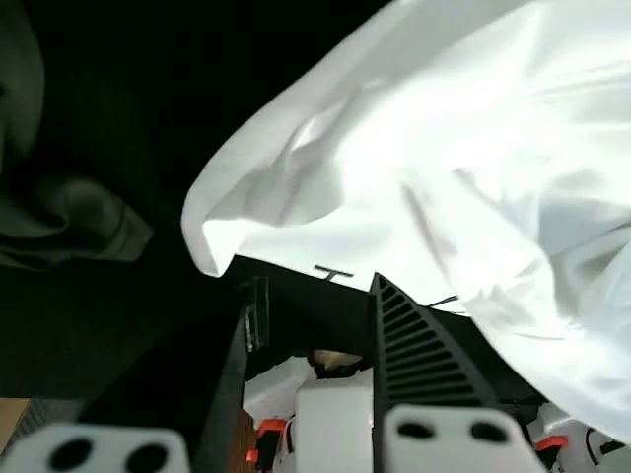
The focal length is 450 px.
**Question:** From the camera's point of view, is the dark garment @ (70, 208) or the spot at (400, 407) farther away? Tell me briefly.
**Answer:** The dark garment @ (70, 208), it's more distant.

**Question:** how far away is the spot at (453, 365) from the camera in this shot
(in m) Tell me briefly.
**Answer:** About 0.097 m from the camera.

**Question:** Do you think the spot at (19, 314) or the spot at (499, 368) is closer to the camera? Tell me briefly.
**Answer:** The spot at (19, 314) is closer.

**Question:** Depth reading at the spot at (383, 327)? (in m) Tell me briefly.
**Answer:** The depth is 0.110 m.

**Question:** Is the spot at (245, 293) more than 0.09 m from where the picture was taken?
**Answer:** yes

